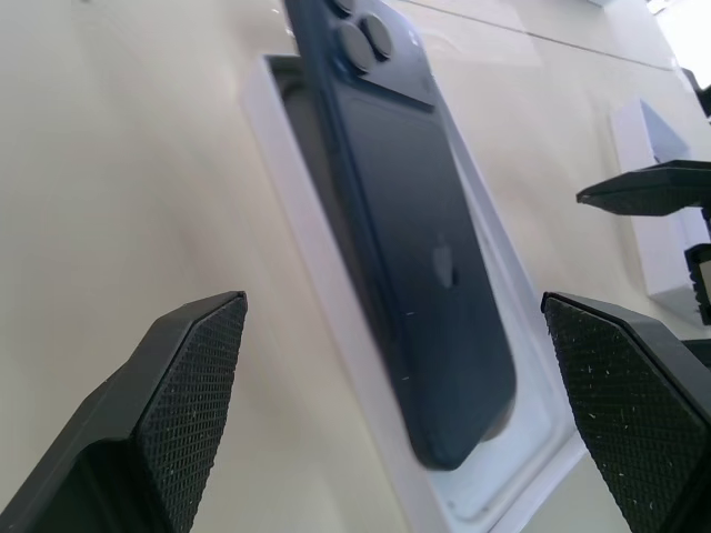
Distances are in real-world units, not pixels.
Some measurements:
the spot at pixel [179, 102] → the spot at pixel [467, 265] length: 12 centimeters.
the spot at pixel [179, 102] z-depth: 15 centimeters.
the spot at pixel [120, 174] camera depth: 13 centimeters.
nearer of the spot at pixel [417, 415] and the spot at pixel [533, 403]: The spot at pixel [417, 415].
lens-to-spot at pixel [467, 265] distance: 17 centimeters.
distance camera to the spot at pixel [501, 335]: 17 centimeters.
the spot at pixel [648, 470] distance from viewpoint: 7 centimeters.
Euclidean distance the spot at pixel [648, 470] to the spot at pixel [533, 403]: 14 centimeters.
